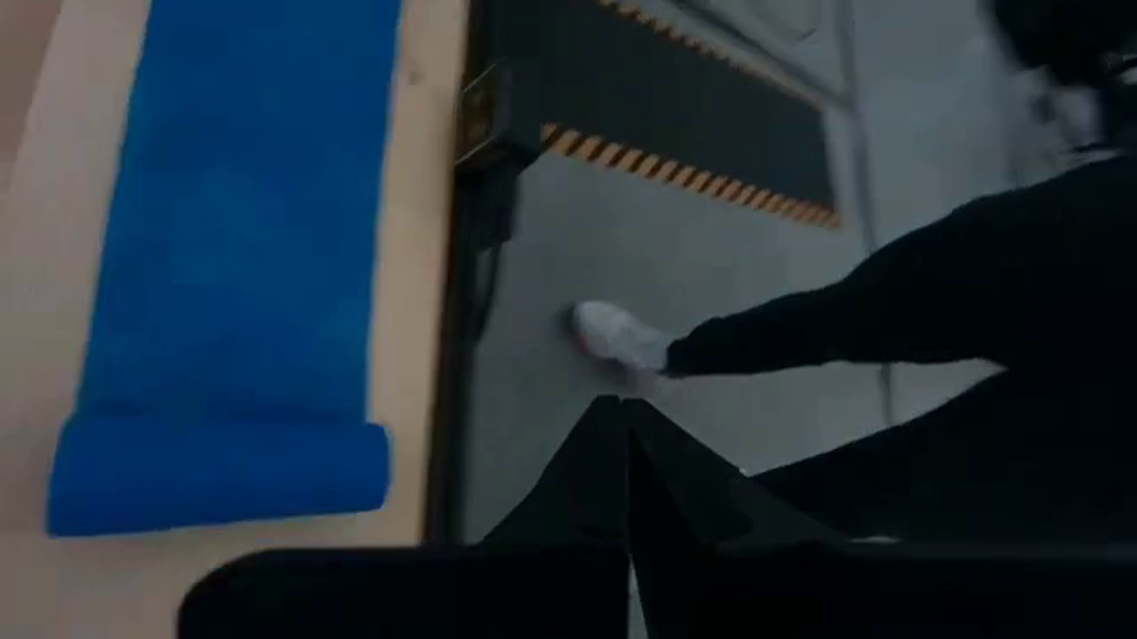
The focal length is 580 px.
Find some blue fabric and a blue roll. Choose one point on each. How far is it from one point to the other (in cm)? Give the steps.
Blue fabric: pixel (226, 348), depth: about 22.8 cm
Blue roll: pixel (148, 473), depth: about 18.1 cm
Offset in the image plane: about 3.8 cm
Depth offset = 22.8 - 18.1 = 4.7 cm
Distance = sqrt(offset in the image plane^2 + depth offset^2) = sqrt(3.8^2 + 4.7^2) = 6.0 cm
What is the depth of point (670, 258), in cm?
145.1
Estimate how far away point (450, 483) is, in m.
0.269
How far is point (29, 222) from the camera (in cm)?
20.0
